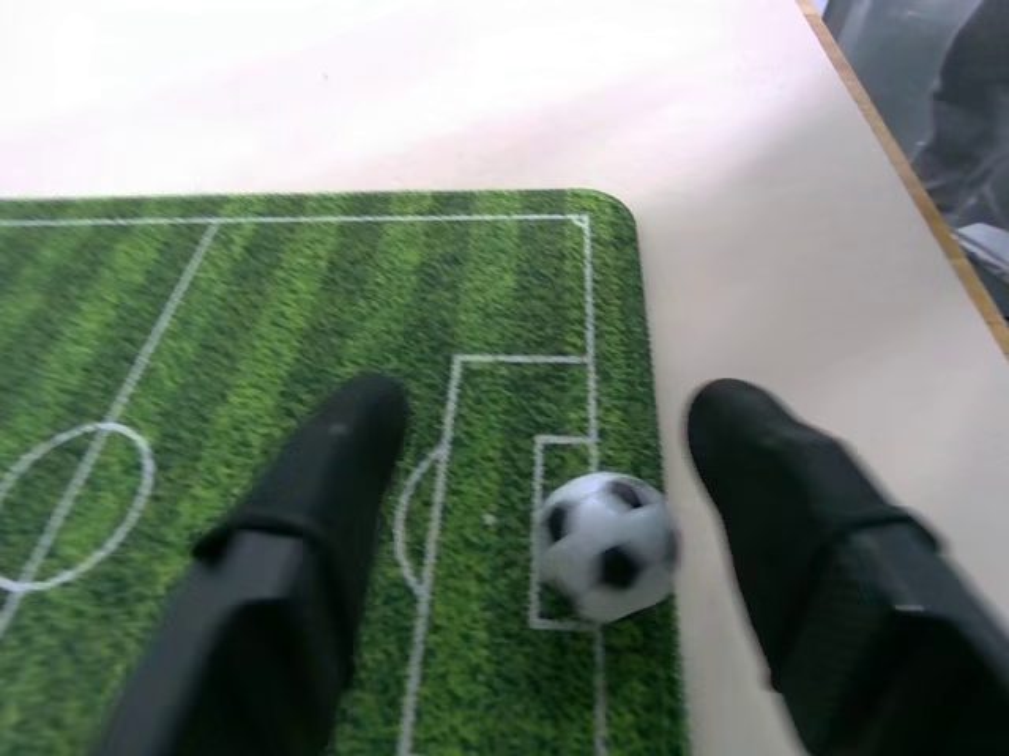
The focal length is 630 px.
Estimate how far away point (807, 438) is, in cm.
8.0
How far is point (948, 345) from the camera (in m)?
0.143
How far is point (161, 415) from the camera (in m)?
0.136
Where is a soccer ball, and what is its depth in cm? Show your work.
Location: (607, 539)
Edges: (607, 473), (607, 621)
Apparent size = 621 − 473 = 148 px
True size ≈ 2.4 cm
Depth = focal length × true size ÷ apparent size = 630 × 2.4 ÷ 148 = 10.2 cm
